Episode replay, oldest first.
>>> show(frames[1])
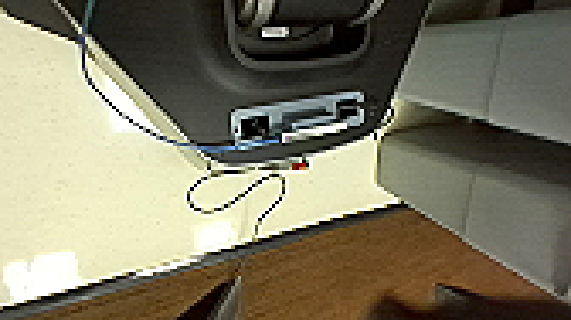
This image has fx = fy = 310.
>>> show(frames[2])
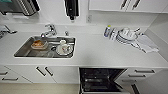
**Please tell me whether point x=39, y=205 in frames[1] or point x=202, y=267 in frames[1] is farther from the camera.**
Point x=202, y=267 in frames[1].

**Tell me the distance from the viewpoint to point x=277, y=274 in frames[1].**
39.5 inches.

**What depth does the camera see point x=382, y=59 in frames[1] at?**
19.9 inches.

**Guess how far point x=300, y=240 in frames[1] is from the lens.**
39.8 inches.

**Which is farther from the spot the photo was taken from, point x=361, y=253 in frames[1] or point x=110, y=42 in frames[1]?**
Point x=361, y=253 in frames[1].

